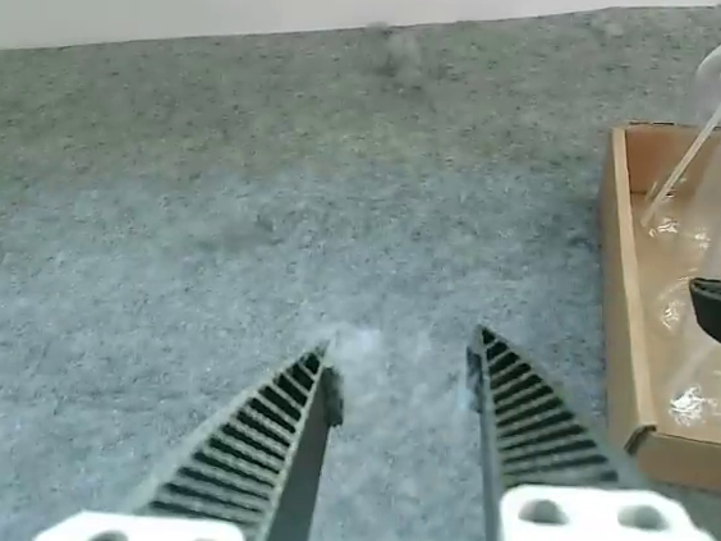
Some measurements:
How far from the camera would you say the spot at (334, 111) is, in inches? Close to 14.3 in.
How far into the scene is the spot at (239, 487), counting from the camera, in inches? Around 3.5 in.
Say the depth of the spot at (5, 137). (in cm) Looks like 37.8 cm.
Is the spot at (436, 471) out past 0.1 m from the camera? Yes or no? Yes.
